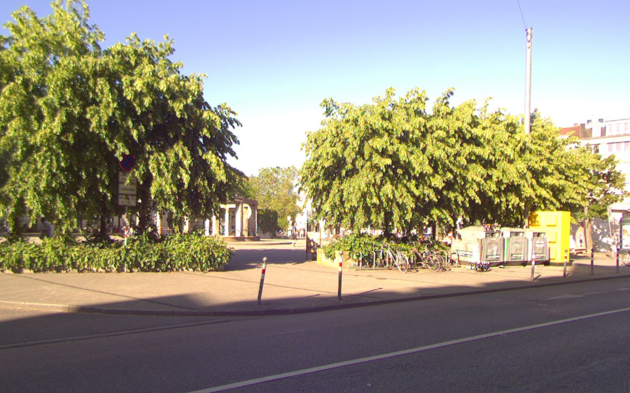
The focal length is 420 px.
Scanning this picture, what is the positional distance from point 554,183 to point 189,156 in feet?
57.3

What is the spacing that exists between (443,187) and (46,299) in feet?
49.0

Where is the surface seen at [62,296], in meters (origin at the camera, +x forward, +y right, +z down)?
(8.32, -5.25, 1.99)

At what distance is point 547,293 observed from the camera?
1084 centimetres

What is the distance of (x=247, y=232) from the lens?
36.6m

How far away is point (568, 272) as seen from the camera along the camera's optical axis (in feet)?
51.5

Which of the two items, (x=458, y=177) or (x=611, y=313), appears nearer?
(x=611, y=313)

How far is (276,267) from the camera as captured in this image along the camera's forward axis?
14565 millimetres

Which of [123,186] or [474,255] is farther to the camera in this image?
[474,255]

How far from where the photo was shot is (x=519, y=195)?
20.0 meters

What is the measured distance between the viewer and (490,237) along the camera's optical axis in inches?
695

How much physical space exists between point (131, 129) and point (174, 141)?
4.83 feet

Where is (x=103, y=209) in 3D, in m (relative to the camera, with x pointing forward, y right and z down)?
(13.45, -6.98, 0.40)

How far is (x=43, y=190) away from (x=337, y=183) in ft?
33.2

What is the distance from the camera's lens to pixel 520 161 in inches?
810

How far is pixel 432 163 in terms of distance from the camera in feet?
59.9

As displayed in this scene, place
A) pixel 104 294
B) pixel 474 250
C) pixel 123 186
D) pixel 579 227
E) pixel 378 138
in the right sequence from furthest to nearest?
pixel 579 227 → pixel 474 250 → pixel 378 138 → pixel 123 186 → pixel 104 294

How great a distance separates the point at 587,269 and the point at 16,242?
19949 mm

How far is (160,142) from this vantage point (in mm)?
13410

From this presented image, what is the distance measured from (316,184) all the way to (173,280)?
7643 millimetres

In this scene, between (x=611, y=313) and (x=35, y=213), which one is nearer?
(x=611, y=313)

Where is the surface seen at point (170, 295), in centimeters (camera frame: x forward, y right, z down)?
(886, -315, 206)

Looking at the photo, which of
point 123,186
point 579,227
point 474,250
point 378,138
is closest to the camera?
point 123,186
